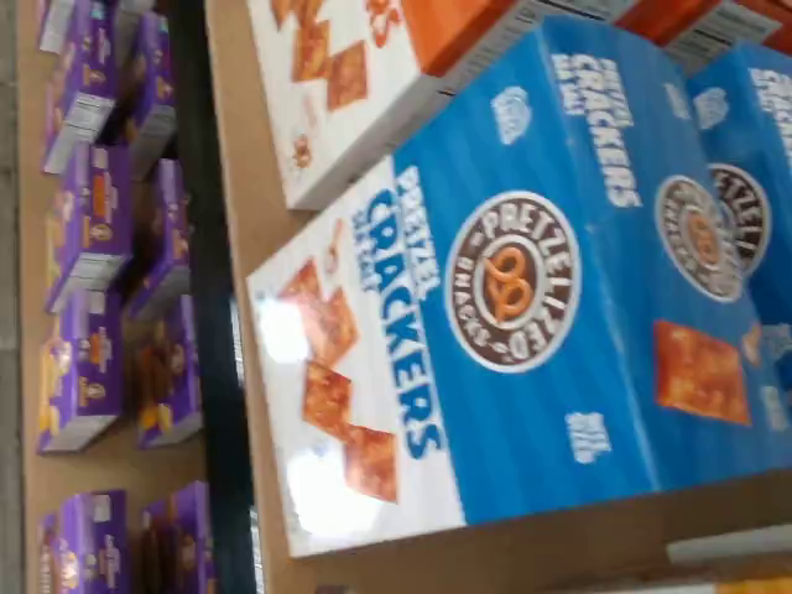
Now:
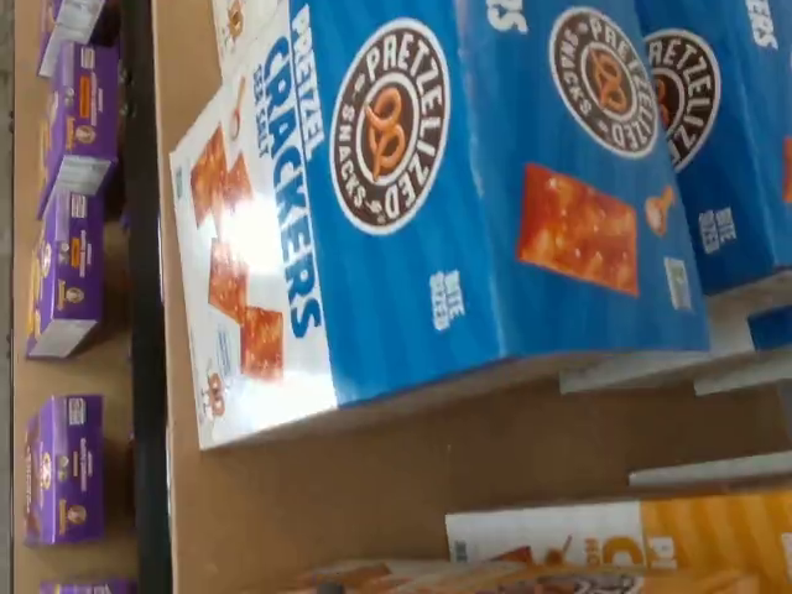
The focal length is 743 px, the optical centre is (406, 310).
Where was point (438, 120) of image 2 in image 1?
[567, 280]
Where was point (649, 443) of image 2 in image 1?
[683, 518]
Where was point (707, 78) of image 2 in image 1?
[756, 209]
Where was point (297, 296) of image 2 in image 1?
[413, 420]
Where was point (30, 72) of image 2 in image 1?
[34, 168]
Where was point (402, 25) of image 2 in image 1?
[521, 196]
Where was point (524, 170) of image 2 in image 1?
[652, 325]
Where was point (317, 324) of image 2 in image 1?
[438, 448]
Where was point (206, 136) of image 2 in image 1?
[294, 267]
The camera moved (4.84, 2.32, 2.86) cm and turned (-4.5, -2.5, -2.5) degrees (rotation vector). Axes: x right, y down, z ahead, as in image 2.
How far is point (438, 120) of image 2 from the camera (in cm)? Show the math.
Match in image 1: (567, 280)
Lens distortion: small
With the camera's turn undone = (567, 280) rotated by (4.5, 2.5, 2.5) degrees = (605, 229)
Parallax in x = 605 - 438 = 167 px
Pixels from centre = 605 - 406 = 199 px
Depth = (focal length * move right - pixels from centre * move ahead) / parallax = (743 * 4.84 - 199 * 2.86) / 167 = (3596.12 - 569.14) / 167 = 3026.98 / 167 = 18.1 cm
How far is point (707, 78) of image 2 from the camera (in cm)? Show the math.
Match in image 1: (756, 209)
Lens distortion: small
With the camera's turn undone = (756, 209) rotated by (4.5, 2.5, 2.5) degrees = (807, 163)
Parallax in x = 807 - 707 = 100 px
Pixels from centre = 807 - 406 = 401 px
Depth = (focal length * move right - pixels from centre * move ahead) / parallax = (743 * 4.84 - 401 * 2.86) / 100 = (3596.12 - 1146.86) / 100 = 2449.26 / 100 = 24.5 cm
